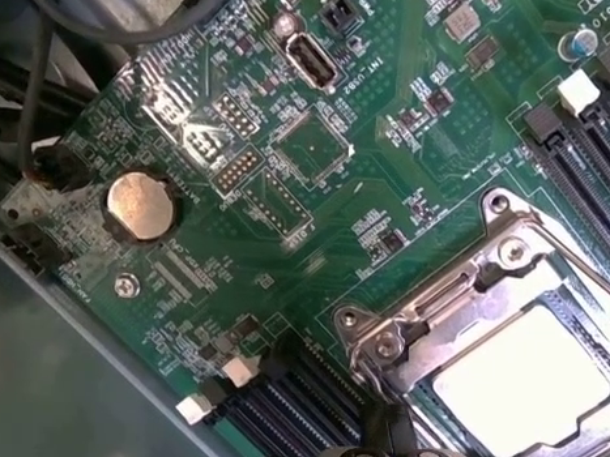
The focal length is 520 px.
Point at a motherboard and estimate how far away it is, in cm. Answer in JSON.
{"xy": [321, 152], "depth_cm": 14.5}
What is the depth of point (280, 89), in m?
0.141
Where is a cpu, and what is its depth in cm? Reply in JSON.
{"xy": [521, 376], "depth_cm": 15.3}
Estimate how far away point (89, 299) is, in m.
0.165
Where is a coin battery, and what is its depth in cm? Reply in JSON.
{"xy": [140, 208], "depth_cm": 14.8}
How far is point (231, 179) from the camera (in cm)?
14.9
